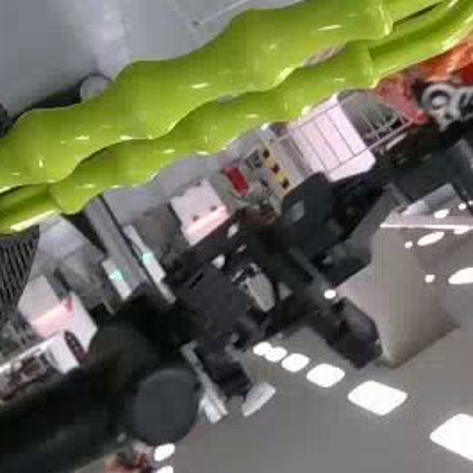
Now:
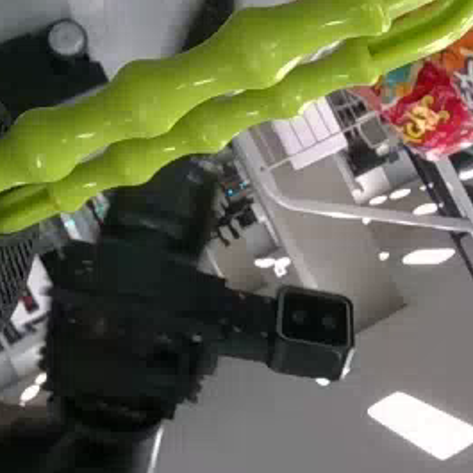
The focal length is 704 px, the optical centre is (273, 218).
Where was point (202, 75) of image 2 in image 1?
moved
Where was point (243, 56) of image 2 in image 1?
moved
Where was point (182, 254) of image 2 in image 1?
moved
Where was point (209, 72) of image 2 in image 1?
moved
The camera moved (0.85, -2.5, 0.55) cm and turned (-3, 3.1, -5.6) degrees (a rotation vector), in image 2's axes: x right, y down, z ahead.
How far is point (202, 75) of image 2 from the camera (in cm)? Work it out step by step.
Same point in image 1: it moved, so can't triangulate
Estimated depth ≈ 12.8 cm
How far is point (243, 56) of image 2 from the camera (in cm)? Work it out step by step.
Same point in image 1: it moved, so can't triangulate
Estimated depth ≈ 12.6 cm
